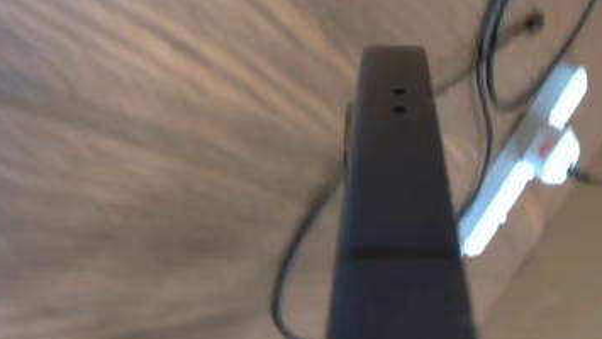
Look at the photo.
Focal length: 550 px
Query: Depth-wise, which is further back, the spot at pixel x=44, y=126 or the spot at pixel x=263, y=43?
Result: the spot at pixel x=263, y=43
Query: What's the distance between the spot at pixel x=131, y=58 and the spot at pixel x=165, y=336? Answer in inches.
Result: ~6.4 inches
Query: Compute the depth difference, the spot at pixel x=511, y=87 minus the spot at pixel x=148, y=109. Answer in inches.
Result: ~8.9 inches
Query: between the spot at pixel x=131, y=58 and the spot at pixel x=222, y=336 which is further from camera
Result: the spot at pixel x=222, y=336
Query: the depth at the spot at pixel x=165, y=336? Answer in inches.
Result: ~12.2 inches
